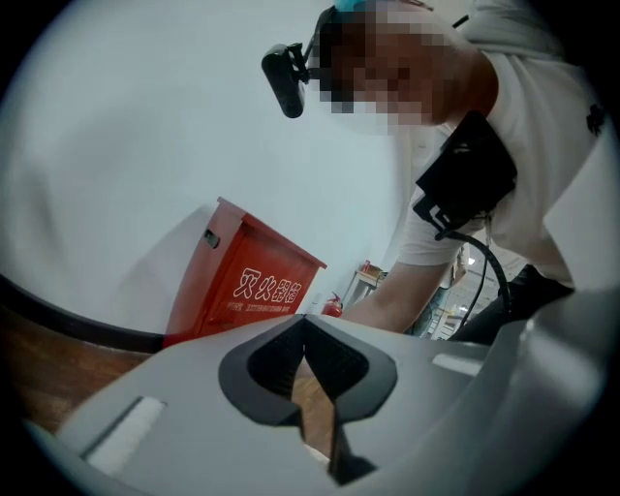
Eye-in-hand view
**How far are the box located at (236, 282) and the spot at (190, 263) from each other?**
6.6 in.

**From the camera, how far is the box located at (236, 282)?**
10.2 in.

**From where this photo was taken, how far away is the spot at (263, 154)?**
15.4 in.

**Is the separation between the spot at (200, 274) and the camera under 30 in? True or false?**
True.

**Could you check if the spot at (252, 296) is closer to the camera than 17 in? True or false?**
True.

